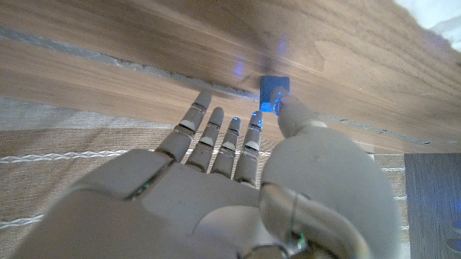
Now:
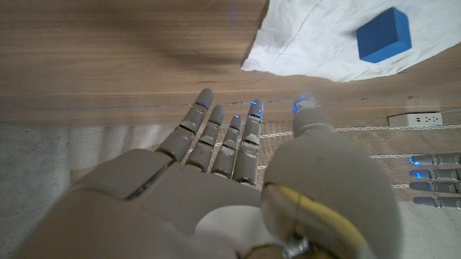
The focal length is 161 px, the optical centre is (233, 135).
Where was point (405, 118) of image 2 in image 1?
hidden
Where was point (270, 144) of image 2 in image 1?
hidden
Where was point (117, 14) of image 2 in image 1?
out of view
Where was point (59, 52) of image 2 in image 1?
out of view
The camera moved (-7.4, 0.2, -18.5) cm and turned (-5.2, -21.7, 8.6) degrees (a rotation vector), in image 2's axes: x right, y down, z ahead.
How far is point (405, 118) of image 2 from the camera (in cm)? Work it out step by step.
In image 1: hidden, so can't triangulate
Estimated depth ≈ 56.7 cm
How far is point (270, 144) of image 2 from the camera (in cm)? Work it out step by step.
In image 1: hidden, so can't triangulate
Estimated depth ≈ 61.2 cm
